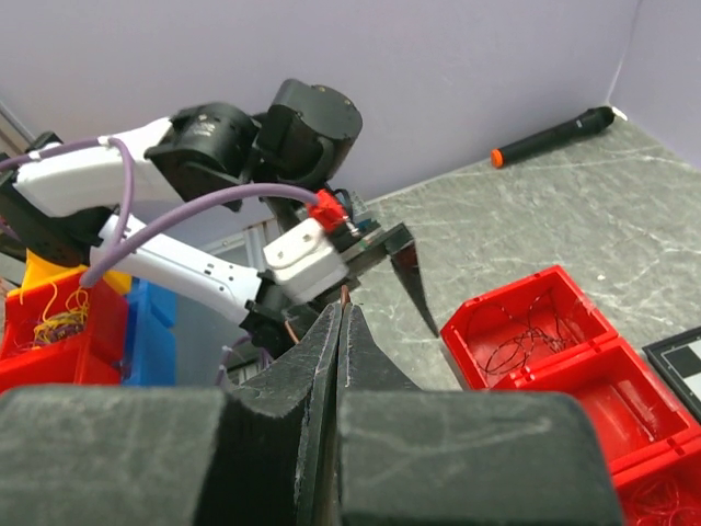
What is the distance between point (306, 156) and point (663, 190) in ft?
2.249

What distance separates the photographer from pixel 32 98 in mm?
589

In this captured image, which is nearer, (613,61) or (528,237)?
(528,237)

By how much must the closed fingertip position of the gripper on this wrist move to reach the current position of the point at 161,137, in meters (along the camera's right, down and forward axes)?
(-0.161, -0.122, 0.211)

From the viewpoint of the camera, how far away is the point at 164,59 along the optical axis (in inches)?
23.68

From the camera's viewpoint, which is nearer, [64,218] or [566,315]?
[64,218]

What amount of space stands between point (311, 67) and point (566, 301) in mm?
509

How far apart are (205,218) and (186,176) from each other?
19.38 inches

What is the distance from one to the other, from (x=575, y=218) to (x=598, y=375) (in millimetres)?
288

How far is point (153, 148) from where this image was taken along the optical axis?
1.154 feet

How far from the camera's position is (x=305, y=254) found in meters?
0.275

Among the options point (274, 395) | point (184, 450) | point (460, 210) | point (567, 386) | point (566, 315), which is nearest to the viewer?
point (184, 450)

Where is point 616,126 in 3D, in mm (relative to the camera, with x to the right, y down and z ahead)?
(508, -265, 841)

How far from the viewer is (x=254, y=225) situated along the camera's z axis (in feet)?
2.837

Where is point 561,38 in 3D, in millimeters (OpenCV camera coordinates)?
(360, -394, 756)

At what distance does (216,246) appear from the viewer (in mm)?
851

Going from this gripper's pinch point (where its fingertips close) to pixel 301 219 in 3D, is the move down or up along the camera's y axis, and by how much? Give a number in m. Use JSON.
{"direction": "up", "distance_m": 0.052}

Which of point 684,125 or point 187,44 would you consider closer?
point 187,44

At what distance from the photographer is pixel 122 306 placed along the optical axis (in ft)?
2.023

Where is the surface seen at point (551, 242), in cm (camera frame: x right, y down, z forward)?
(31.4, -3.0, 69.9)

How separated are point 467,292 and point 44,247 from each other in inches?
22.07

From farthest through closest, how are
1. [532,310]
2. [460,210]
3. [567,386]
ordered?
[460,210]
[532,310]
[567,386]

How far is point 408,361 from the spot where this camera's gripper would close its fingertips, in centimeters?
49.3

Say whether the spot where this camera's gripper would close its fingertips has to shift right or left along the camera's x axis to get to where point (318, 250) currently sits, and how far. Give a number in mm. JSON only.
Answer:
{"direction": "left", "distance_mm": 21}

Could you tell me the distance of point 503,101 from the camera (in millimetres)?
815

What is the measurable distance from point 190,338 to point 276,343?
222 mm

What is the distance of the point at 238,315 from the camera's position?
54.8 centimetres
